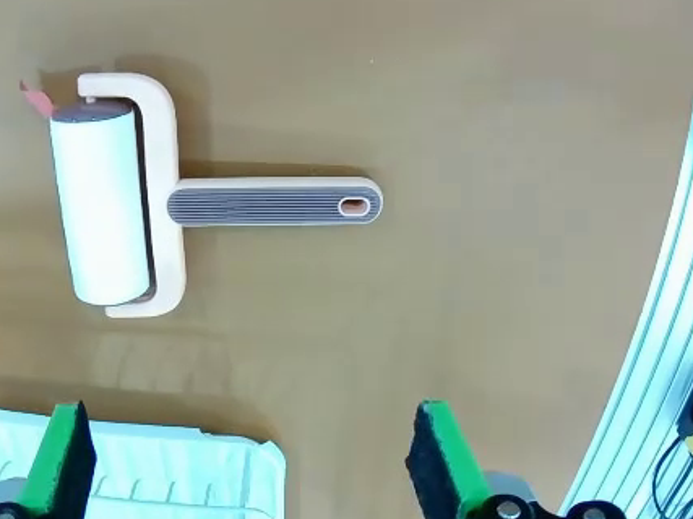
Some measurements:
**Question:** farther from camera: the point at (559, 385) or the point at (122, 39)?
**Answer:** The point at (559, 385) is deeper.

**Question:** Does the camera see the point at (602, 125) from a shorter distance than the point at (192, 467)?
**Answer:** Yes

**Question:** Tell me how far into the scene the point at (231, 33) sits, measured from the camera. Use centimetres. No need to be exact.
**Answer:** It's roughly 28 cm from the lens.

**Question:** Tell me the distance between the camera and the point at (473, 44). Use centimetres. No need to be exact.
**Answer:** About 29 cm from the camera.

